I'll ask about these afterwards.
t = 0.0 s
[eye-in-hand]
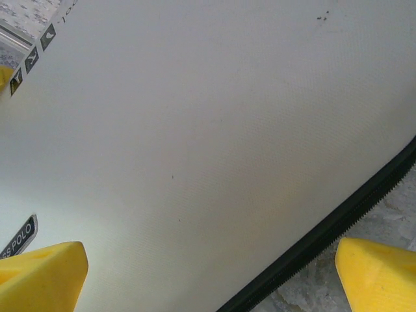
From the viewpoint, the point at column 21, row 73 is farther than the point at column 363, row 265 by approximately 16.5 centimeters.
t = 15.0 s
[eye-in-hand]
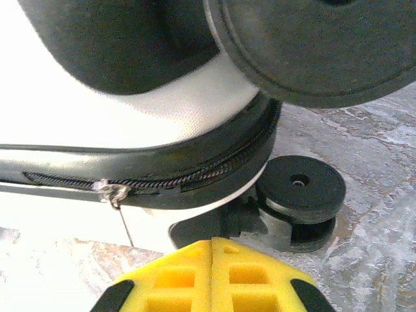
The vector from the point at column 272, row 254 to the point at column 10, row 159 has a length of 16.4 centimeters.
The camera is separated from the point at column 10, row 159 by 10.4 centimeters.
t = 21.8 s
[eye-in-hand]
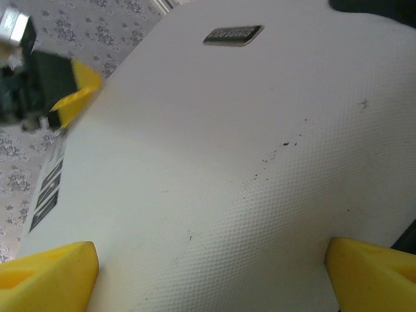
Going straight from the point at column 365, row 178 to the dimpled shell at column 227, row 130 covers 5.2 centimeters.
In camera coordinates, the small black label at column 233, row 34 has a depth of 15.9 centimeters.
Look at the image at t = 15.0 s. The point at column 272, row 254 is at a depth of 18.1 centimeters.
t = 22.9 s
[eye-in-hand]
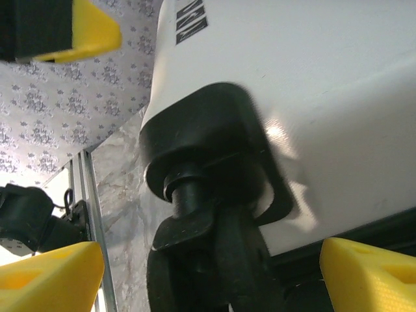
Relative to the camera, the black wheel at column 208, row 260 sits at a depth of 10.2 centimeters.
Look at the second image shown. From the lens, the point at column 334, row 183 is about 15.9 centimeters away.
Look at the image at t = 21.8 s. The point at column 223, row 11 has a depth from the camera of 19.8 centimeters.
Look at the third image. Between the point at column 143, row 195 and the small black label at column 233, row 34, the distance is 11.4 centimeters.
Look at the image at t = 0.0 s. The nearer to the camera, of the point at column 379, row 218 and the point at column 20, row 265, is the point at column 20, row 265.
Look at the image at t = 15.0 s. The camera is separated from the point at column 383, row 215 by 18.7 centimeters.
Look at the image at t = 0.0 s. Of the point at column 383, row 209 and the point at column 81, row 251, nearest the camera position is the point at column 81, row 251.
